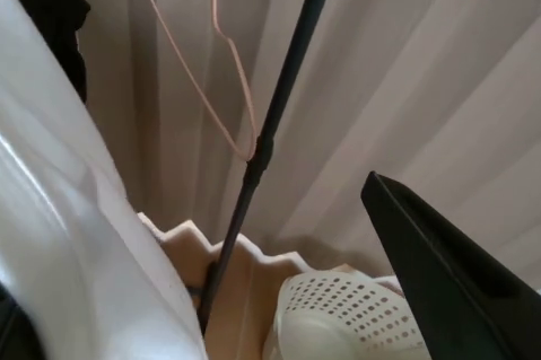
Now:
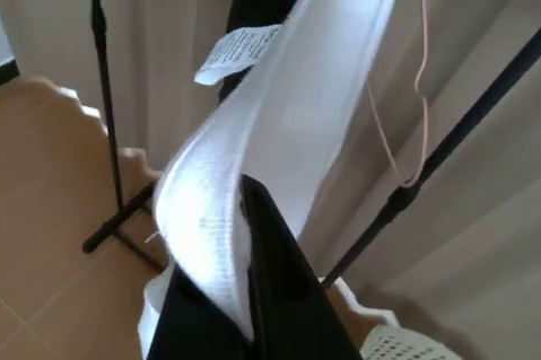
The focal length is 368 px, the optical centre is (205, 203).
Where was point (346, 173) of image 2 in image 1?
[206, 137]
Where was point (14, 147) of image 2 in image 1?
out of view
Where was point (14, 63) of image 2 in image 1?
out of view
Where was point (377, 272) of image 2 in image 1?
[271, 222]
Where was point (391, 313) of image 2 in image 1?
[295, 253]
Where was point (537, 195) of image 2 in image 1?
[380, 109]
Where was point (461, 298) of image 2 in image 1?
[347, 221]
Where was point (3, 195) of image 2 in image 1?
out of view
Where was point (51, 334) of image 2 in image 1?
out of view
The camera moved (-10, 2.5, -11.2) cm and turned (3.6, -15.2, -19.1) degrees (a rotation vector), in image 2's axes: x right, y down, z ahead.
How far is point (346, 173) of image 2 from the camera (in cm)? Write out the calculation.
In image 1: (206, 137)
Lens distortion: small
Corrected for the turn = (206, 137) rotated by (-3.6, 15.2, 19.1) degrees = (323, 179)
Parallax in x = 323 - 346 = -23 px
Pixels from centre = 323 - 205 = 118 px
Depth = (focal length × move right - pixels from centre × move ahead) / parallax = (368 × (-10) - 118 × (-11.2)) / (-23) = (-3680 - (-1321.6)) / (-23) = -2358.4 / (-23) = 102.5 cm
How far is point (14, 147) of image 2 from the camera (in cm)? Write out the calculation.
In image 1: out of view, so can't triangulate
Depth by eye ≈ 165.2 cm
